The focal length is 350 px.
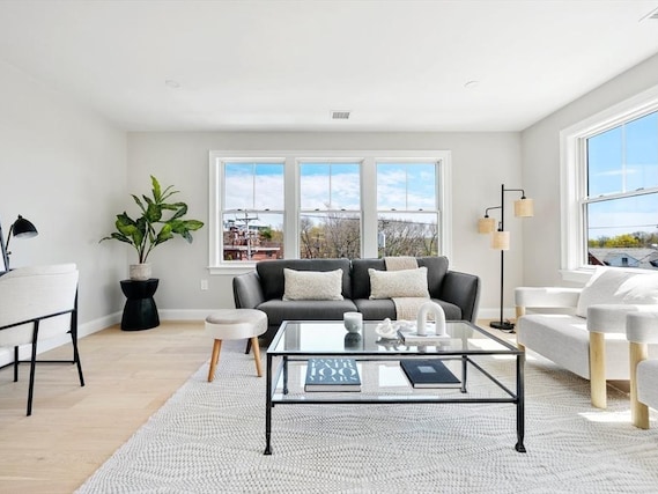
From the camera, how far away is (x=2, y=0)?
208 cm

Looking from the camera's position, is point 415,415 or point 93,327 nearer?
point 415,415

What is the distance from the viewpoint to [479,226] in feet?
13.9

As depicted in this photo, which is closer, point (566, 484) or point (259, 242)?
point (566, 484)

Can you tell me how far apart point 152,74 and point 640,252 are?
4.43 meters

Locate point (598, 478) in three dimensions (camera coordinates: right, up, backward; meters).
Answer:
(1.10, -0.95, -1.41)

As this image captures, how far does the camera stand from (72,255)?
11.7ft

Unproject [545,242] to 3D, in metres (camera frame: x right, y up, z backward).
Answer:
(2.54, 0.05, -4.05)

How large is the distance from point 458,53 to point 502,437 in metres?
2.61

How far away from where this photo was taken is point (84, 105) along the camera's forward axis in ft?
12.1

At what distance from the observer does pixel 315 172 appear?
15.0 ft

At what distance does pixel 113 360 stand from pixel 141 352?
248mm

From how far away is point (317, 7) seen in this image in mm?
2135

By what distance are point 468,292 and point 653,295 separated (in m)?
1.23

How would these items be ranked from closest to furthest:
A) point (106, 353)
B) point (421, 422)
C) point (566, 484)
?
point (566, 484), point (421, 422), point (106, 353)

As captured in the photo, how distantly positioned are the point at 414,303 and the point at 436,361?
3.82 ft

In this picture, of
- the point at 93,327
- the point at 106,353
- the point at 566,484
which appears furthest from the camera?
the point at 93,327

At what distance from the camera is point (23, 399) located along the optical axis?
220 cm

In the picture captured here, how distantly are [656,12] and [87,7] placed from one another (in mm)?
3516

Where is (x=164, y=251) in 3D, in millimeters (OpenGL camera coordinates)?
(-2092, -59, -4445)

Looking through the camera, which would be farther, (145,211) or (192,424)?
(145,211)

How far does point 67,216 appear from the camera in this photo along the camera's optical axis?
351 centimetres

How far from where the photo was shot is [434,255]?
14.9ft
